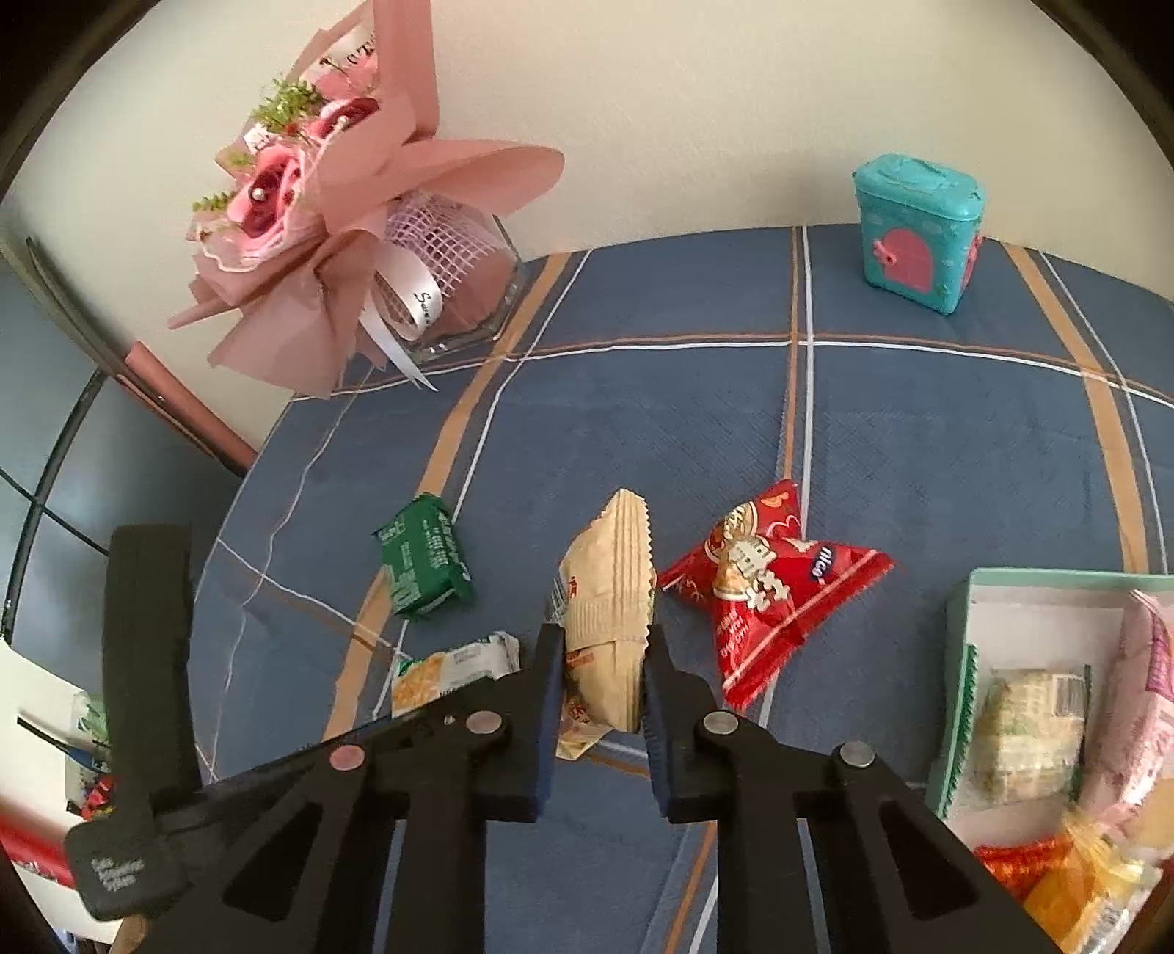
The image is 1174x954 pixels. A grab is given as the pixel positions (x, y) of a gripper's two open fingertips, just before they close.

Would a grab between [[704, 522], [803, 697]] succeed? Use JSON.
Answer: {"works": true}

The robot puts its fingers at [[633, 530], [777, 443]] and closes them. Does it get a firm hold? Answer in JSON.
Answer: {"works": false, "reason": "misses"}

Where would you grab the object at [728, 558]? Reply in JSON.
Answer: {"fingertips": [[721, 501], [818, 682]]}

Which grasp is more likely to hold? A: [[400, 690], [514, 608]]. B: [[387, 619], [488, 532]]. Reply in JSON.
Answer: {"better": "B", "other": "misses"}

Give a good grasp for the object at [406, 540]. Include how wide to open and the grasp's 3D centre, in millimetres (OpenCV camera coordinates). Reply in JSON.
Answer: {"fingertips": [[384, 600], [481, 519]], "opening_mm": 81, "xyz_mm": [-96, 26, 249]}

